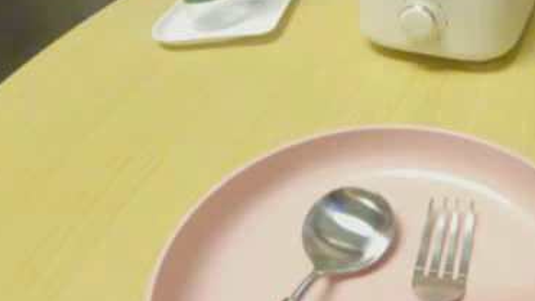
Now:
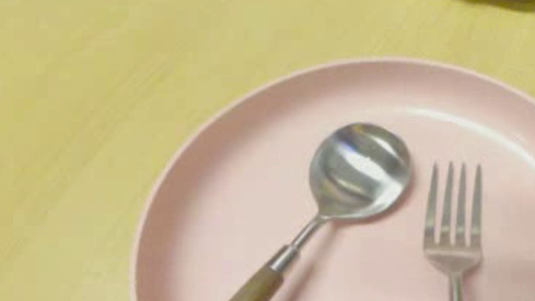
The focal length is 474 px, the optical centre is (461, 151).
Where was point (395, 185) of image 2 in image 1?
[382, 239]
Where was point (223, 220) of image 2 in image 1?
[227, 285]
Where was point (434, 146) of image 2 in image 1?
[414, 200]
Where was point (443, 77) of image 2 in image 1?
[413, 137]
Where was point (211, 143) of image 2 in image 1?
[209, 215]
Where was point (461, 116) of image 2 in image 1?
[436, 171]
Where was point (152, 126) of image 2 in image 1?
[152, 207]
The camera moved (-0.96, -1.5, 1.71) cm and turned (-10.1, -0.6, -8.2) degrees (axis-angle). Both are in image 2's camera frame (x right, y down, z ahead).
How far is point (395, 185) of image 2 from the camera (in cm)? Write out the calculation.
In image 1: (382, 239)
Lens distortion: too large to triangulate
Estimated depth ≈ 21.6 cm
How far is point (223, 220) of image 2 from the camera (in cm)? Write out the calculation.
In image 1: (227, 285)
Lens distortion: too large to triangulate
Estimated depth ≈ 19.7 cm
